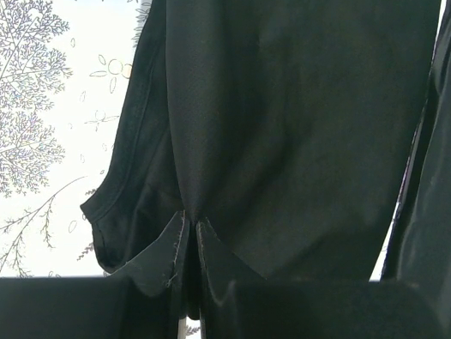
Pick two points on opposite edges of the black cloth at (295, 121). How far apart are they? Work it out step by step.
Physical span ≈ 20.0 cm
Opposite edges: (122, 115), (415, 126)
Span in the image = √((415 − 122)² + (126 − 115)²) = 293 px
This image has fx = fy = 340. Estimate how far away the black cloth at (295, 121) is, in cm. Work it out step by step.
Depth = focal length × physical span / span in the image = 340 × 20.0 / 293 = 23.2 cm
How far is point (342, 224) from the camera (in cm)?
22.9
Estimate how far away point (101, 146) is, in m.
0.213
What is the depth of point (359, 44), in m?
0.221
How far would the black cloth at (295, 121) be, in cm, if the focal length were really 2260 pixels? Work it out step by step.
Depth = focal length × physical span / span in the image = 2260 × 20.0 / 293 = 154.3 cm
